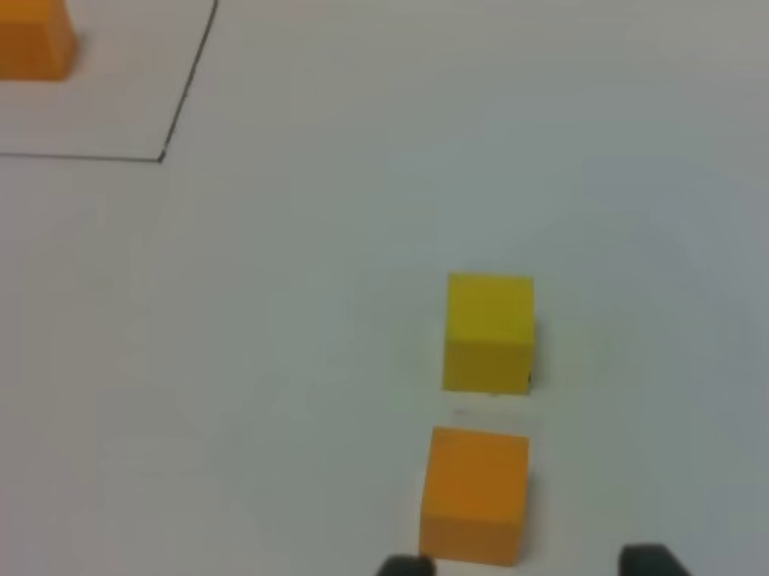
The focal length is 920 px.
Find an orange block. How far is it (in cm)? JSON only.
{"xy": [473, 507], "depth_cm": 36.0}
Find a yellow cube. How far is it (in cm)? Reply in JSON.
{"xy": [490, 332], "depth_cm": 41.4}
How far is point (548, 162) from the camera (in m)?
0.55
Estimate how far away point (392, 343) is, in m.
0.46
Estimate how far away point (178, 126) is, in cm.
55.0
